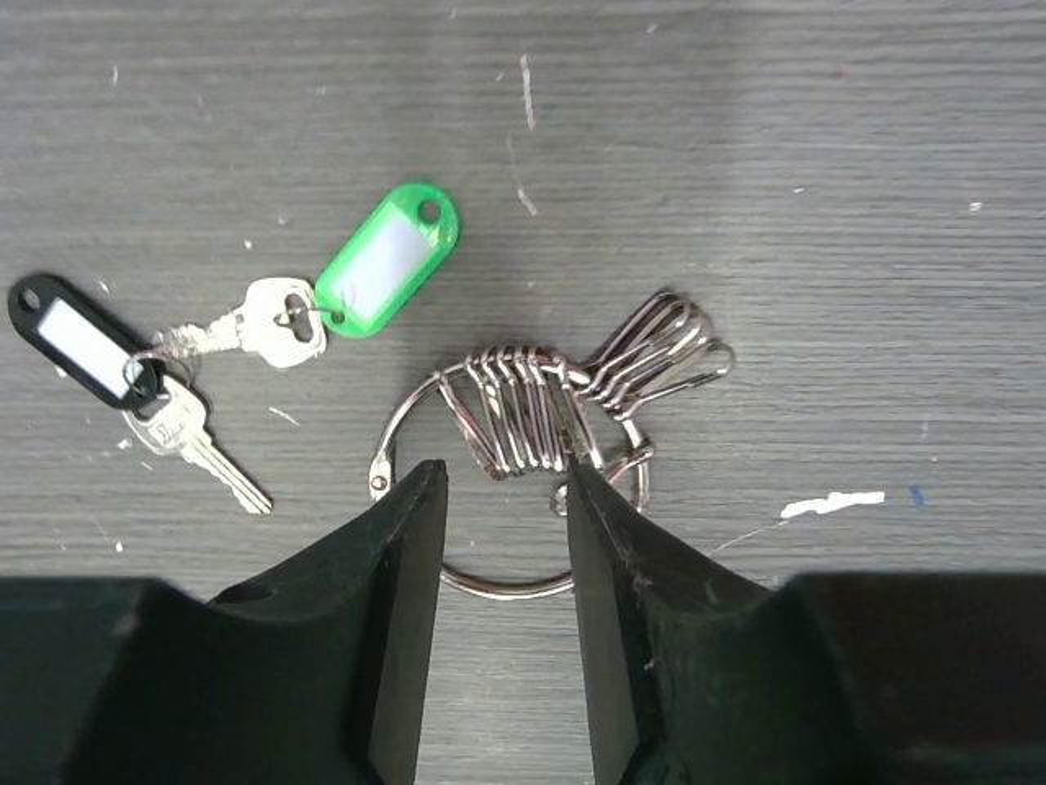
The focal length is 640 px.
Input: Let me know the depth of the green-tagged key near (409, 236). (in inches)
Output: It's about 7 in away.
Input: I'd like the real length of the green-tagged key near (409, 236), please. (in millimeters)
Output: I'd put the green-tagged key near (409, 236) at 49 mm.
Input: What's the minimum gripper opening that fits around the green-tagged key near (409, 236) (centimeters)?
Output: Probably around 2 cm.
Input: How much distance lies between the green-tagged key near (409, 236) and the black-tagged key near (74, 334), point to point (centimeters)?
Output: Approximately 10 cm.
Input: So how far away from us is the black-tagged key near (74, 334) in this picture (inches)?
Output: I'd say 7 in.
